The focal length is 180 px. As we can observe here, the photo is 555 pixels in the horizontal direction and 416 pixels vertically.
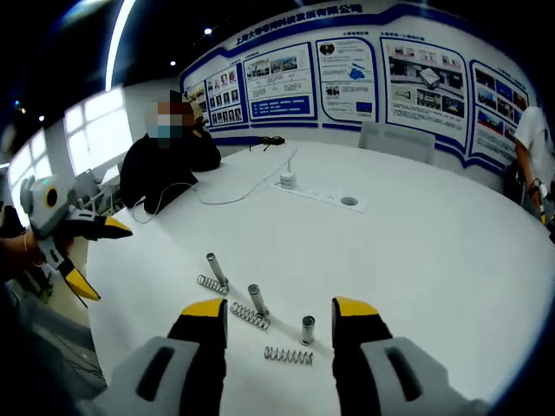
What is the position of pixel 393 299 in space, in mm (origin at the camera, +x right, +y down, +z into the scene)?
(152, 115, 192)

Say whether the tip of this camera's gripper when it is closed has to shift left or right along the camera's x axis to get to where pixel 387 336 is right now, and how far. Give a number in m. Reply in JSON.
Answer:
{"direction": "right", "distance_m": 0.043}

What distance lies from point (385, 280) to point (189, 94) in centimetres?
479.8

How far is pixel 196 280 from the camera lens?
255 millimetres

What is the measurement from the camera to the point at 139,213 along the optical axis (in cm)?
47.6

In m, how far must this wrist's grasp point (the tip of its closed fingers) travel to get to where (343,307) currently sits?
0.050

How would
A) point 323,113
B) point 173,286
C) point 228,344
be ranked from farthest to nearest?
point 323,113
point 173,286
point 228,344

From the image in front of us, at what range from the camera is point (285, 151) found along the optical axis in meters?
0.858

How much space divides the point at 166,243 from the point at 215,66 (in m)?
3.622

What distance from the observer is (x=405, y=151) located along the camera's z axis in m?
0.736

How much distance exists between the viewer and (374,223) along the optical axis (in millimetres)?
334

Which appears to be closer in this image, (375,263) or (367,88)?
(375,263)

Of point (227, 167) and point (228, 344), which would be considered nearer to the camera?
point (228, 344)

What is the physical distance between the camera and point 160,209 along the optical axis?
0.475 meters

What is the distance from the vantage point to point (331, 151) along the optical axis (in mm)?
820

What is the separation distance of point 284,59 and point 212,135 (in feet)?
7.675

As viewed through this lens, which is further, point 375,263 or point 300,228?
point 300,228

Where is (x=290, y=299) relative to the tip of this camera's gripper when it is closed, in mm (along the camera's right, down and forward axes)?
(8, 50, 95)

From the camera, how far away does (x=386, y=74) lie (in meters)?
1.222

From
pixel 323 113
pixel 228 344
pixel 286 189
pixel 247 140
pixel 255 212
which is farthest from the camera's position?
pixel 247 140

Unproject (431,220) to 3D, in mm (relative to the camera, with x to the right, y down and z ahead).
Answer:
(348, 14, 315)

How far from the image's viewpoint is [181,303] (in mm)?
216

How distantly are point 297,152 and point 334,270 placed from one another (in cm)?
68.8

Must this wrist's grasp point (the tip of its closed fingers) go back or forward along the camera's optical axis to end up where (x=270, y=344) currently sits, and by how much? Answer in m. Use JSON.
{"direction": "forward", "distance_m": 0.043}

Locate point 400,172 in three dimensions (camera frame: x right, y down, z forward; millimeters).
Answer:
(450, -159, 567)

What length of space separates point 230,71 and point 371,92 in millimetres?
2313

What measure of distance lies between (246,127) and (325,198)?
2874 millimetres
